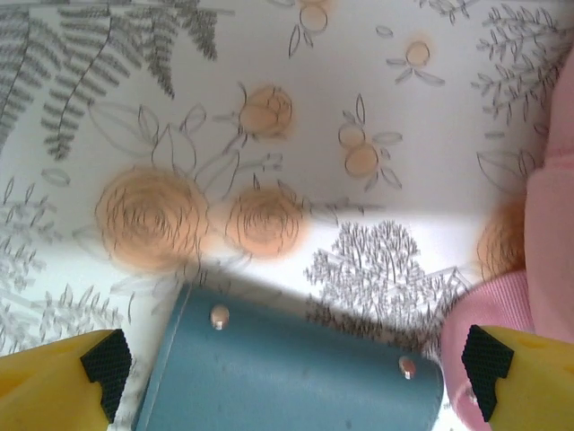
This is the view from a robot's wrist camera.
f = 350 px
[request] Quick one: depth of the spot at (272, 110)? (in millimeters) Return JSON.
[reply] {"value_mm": 124}
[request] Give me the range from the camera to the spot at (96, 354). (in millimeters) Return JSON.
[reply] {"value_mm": 80}
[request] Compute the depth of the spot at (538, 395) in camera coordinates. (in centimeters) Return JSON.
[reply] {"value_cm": 7}
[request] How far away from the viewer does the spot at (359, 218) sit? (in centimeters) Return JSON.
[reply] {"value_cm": 13}
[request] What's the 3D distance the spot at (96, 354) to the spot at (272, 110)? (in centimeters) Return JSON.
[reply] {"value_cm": 9}
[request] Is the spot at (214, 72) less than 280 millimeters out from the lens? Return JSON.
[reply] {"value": true}
